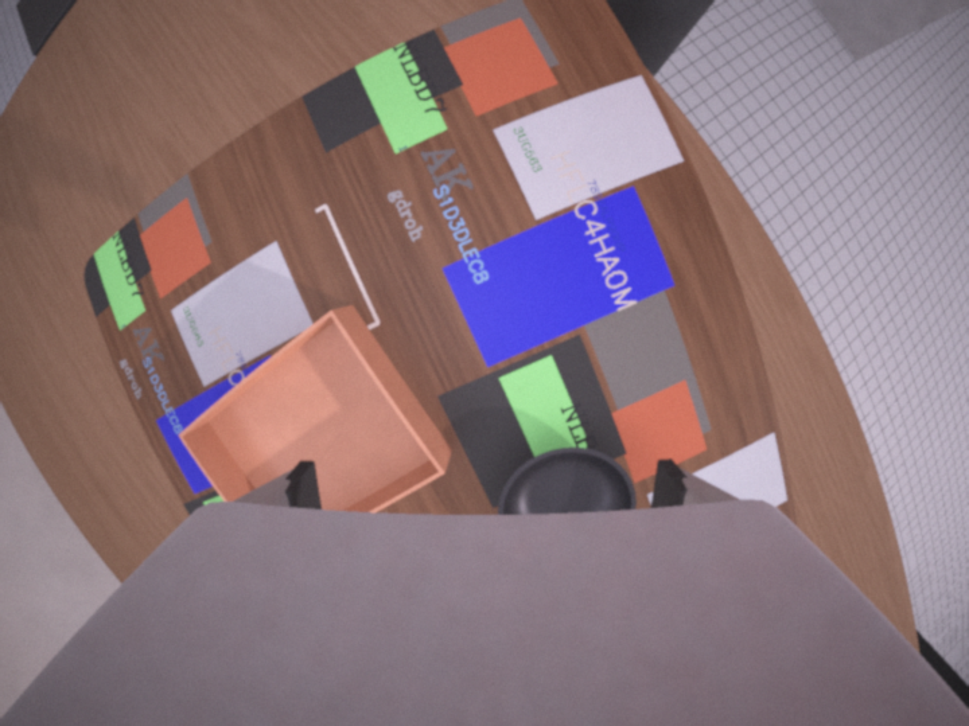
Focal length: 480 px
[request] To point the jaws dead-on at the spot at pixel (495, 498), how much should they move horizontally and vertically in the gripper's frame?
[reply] Move the gripper 0.3 in right and 3.1 in down.
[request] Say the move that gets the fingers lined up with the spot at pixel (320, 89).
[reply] Roughly 3.9 in left and 6.9 in up.
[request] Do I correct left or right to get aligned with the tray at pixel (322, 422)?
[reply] That's left.
